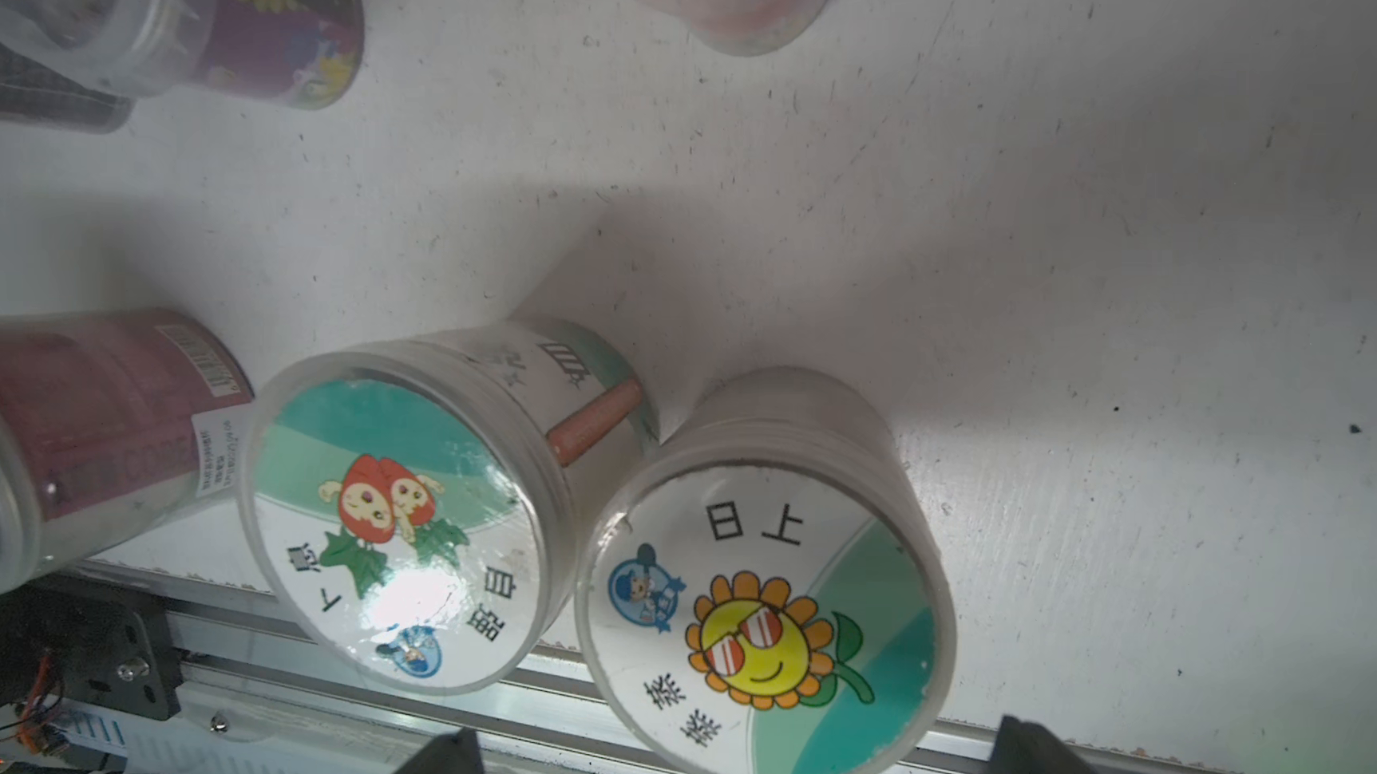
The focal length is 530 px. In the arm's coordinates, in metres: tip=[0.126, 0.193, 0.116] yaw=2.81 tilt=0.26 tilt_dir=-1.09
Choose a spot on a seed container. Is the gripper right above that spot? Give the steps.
Seed container: at (765, 598)
Spot straight below the gripper: (719, 703)
Gap right in the picture ≈ 0.008 m
Gap up in the picture ≈ 0.023 m
Picture right, in the arm's axes = (cos(yaw), sin(yaw)) = (cos(2.81), sin(2.81)) = (-0.946, 0.326)
Picture up, in the arm's axes = (-sin(yaw), cos(yaw)) = (-0.326, -0.946)
Move = gap right × picture right + gap up × picture up = 0.008 × (-0.946, 0.326) + 0.023 × (-0.326, -0.946) = (-0.015, -0.019) m
Goal = tip + move = (0.126, 0.193) + (-0.015, -0.019) = (0.111, 0.174) m
Distance to move = √((-0.015)² + (-0.019)²) = 0.024 m
Lined up (within 0.02 m)? 0.024 ≥ 0.02, so no
